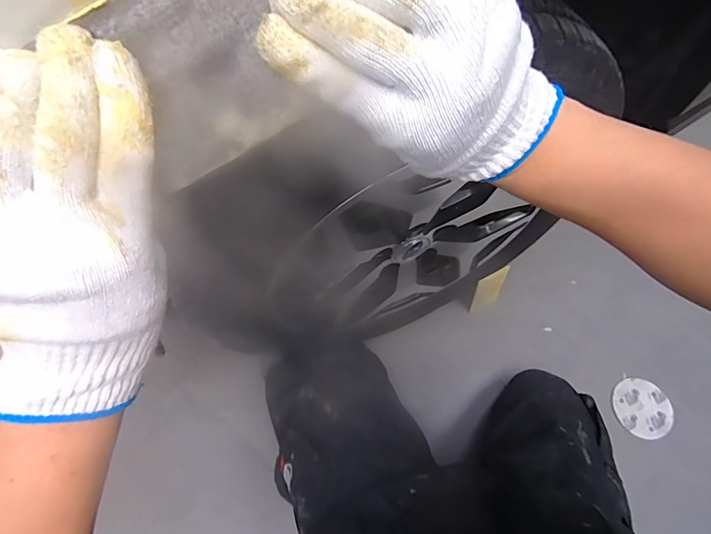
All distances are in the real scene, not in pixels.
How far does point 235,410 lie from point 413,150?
80.4cm

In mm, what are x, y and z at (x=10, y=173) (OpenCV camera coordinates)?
(-142, -38, 181)

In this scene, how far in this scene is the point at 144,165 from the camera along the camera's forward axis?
0.678 feet

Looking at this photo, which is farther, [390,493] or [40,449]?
[390,493]

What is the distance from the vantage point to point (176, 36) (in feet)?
0.68

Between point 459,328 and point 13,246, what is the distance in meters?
0.92

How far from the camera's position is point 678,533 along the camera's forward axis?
0.83 meters

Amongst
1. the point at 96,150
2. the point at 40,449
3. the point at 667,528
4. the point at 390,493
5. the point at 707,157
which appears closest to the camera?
the point at 96,150

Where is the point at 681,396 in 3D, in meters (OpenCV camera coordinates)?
(0.665, 0.264, 0.900)

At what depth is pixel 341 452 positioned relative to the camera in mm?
586

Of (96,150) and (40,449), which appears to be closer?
(96,150)

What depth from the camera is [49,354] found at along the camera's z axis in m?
0.21

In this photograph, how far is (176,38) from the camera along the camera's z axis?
0.21 m

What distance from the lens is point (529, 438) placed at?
658 millimetres

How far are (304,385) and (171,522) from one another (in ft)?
1.39

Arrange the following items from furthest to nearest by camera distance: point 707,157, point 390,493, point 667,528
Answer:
point 667,528 > point 390,493 > point 707,157

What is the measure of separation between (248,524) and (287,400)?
34.3 cm

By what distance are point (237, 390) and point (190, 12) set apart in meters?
0.80

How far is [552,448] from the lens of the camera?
0.65m

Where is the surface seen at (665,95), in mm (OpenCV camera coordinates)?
(438, -243, 623)

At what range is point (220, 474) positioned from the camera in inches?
33.59

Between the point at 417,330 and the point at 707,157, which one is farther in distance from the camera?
the point at 417,330

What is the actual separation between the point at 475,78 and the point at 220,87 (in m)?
0.12
